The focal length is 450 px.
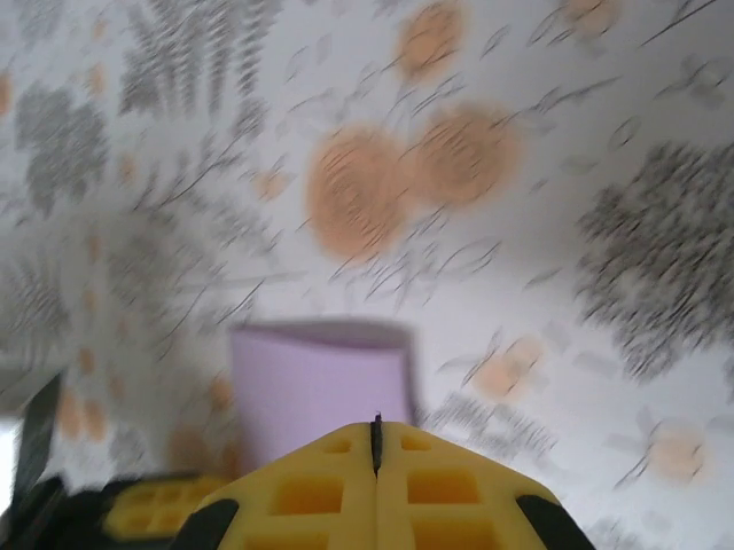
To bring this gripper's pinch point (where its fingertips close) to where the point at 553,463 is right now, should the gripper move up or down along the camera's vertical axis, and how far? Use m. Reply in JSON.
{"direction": "down", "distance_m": 0.020}

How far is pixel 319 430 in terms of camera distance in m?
0.181

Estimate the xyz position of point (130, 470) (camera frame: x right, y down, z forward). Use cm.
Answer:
(-14.8, 12.1, 27.3)

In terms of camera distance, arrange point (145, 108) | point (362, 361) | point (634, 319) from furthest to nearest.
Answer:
point (145, 108)
point (362, 361)
point (634, 319)

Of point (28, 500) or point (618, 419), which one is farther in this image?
point (28, 500)

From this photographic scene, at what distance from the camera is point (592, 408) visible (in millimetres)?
122

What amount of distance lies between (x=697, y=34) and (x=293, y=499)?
5.14 inches

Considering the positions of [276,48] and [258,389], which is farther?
[258,389]

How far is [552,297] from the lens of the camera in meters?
0.126

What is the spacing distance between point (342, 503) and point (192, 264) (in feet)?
0.587

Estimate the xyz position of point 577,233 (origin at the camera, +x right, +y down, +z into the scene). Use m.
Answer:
(0.056, -0.011, 0.120)

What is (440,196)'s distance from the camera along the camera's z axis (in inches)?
5.58

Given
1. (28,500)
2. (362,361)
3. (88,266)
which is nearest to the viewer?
(362,361)

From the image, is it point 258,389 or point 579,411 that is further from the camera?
point 258,389

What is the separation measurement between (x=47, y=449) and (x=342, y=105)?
0.609 feet

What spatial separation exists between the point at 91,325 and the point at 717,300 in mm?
317

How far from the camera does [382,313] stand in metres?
0.158

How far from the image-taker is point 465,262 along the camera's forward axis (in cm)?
13.9

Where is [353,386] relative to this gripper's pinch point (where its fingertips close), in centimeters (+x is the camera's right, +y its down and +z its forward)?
(-0.7, 0.7, 7.5)

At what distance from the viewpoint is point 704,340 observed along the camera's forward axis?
10.7 cm

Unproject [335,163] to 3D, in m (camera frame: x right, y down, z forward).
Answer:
(-0.013, -0.041, 0.164)

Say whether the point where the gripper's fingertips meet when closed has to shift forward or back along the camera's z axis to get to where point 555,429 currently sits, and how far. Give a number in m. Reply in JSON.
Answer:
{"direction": "forward", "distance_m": 0.035}

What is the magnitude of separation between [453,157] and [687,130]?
0.060 metres

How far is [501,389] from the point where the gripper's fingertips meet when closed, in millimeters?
58

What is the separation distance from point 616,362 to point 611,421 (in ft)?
0.053

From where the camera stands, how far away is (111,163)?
0.824ft

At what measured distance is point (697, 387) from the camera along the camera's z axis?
10.8 cm
